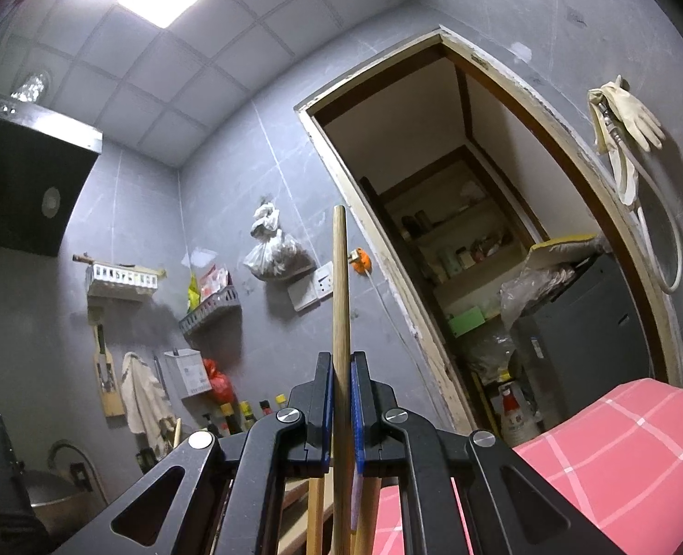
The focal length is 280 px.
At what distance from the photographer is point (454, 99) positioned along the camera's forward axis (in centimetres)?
149.7

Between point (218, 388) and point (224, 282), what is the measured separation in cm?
38.2

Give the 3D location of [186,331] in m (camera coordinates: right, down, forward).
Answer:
(-0.581, 0.197, 0.940)

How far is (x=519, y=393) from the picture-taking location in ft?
4.33

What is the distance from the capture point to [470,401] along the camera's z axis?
0.71 m

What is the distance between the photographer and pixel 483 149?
1698 mm

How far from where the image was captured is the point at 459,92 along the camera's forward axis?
4.502ft

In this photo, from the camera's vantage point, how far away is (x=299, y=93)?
1047 mm

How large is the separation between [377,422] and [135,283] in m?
0.94

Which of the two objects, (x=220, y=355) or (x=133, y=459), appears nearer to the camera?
(x=133, y=459)

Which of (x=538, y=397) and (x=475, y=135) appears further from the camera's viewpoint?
(x=475, y=135)

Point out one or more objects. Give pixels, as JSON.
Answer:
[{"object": "darker brown wooden stick", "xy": [341, 292]}]

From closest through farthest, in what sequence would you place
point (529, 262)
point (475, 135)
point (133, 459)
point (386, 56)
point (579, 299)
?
point (133, 459), point (579, 299), point (386, 56), point (529, 262), point (475, 135)

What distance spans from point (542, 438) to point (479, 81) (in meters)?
1.19

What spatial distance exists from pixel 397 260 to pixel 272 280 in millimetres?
412

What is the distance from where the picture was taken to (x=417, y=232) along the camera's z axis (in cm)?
206.7

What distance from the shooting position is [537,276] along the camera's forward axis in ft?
3.28

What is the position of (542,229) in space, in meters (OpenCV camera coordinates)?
(1.292, -0.317, 1.481)
